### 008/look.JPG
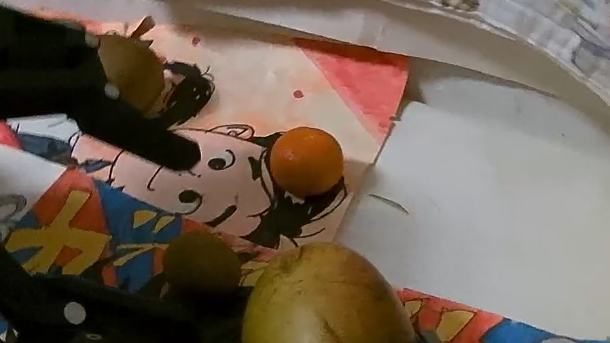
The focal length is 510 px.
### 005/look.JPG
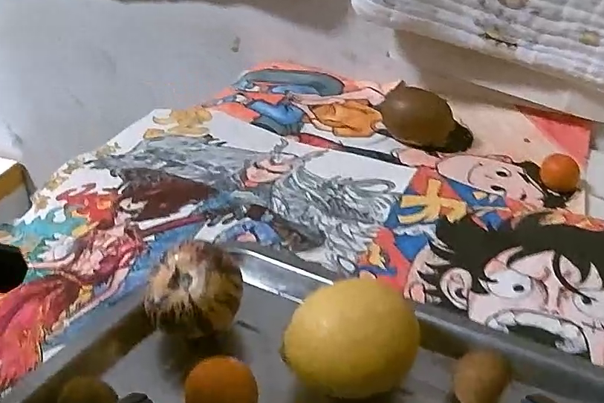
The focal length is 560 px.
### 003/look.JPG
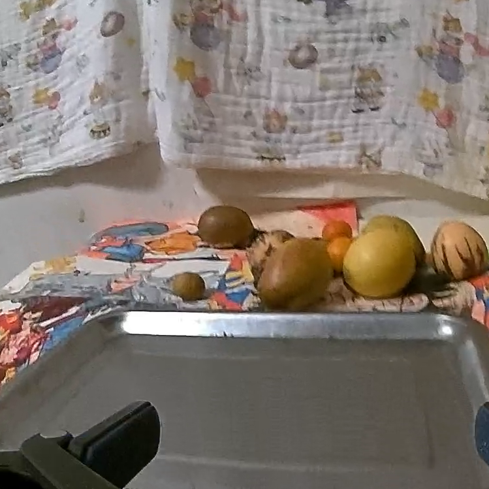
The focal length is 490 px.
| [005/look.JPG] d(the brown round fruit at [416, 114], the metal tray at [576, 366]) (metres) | 0.275 |
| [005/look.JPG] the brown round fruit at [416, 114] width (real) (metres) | 0.068 |
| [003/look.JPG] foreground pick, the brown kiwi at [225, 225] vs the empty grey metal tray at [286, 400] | empty grey metal tray |
